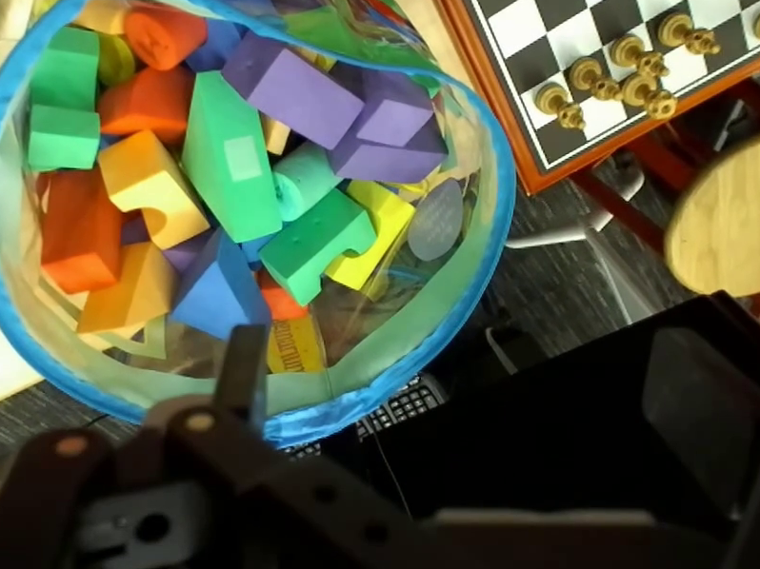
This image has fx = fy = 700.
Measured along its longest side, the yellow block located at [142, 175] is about 3.1 in.
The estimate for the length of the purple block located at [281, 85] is 3.2 in.
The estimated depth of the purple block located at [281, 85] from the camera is 15.3 in.
